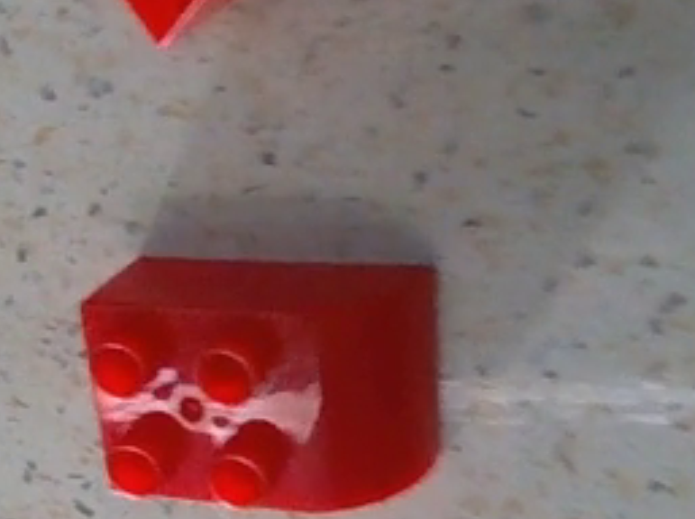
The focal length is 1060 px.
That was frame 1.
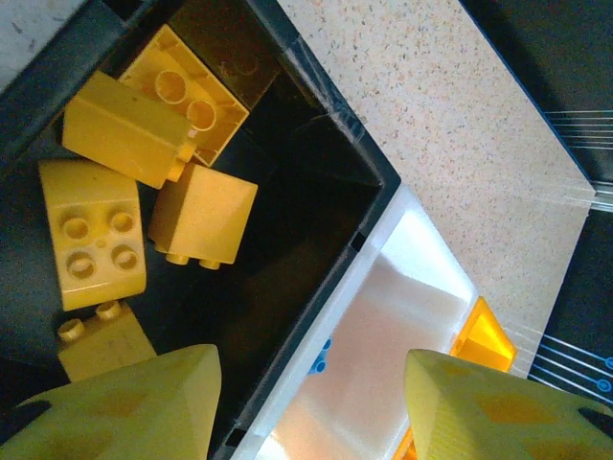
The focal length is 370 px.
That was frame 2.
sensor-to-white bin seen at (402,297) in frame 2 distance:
258 mm
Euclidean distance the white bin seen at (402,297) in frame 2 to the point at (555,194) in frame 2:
364 mm
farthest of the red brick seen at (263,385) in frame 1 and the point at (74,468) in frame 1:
The point at (74,468) in frame 1
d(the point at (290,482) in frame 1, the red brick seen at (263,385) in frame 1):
15 mm
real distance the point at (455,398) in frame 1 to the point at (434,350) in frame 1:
9 mm
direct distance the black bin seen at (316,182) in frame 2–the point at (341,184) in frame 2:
17 mm
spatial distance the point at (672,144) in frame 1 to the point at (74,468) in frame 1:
112 mm
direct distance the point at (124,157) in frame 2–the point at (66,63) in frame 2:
47 mm
